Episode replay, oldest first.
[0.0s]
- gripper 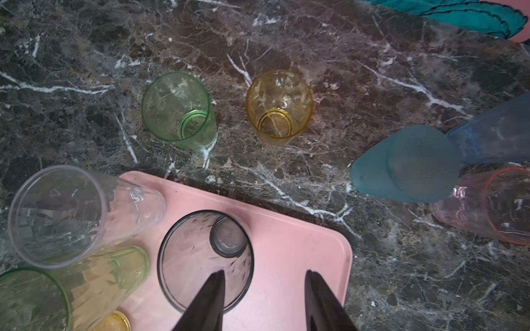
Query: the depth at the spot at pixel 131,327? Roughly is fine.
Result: 28 centimetres
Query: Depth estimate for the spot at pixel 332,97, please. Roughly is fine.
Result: 35 centimetres
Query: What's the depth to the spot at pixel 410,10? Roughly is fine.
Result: 38 centimetres
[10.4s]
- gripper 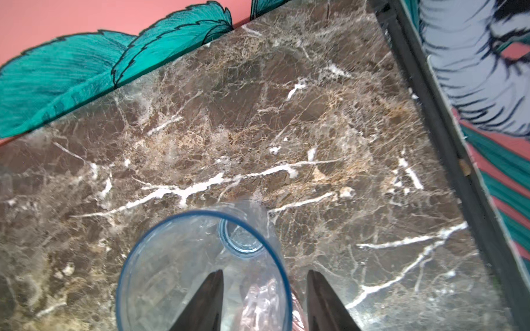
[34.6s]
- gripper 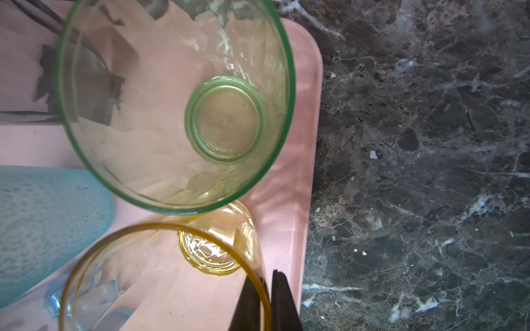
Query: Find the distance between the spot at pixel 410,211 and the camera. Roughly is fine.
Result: 17 centimetres
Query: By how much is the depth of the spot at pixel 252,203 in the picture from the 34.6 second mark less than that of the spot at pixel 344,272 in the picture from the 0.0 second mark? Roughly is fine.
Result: 13 centimetres
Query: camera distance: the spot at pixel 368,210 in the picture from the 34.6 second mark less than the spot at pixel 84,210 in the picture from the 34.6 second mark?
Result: No
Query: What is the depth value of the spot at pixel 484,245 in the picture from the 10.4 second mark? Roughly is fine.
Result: 23 centimetres
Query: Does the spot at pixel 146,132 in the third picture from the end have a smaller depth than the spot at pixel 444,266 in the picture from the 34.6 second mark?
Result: No
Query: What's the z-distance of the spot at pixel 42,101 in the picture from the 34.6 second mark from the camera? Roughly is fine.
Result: 11 centimetres
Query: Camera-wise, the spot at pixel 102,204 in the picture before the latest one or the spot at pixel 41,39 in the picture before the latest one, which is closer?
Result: The spot at pixel 41,39 in the picture before the latest one
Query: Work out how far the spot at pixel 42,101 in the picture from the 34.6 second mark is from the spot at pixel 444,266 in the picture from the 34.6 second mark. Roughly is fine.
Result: 31 centimetres
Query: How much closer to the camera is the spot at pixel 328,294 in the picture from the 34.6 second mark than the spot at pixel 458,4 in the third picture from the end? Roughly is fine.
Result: 18 centimetres
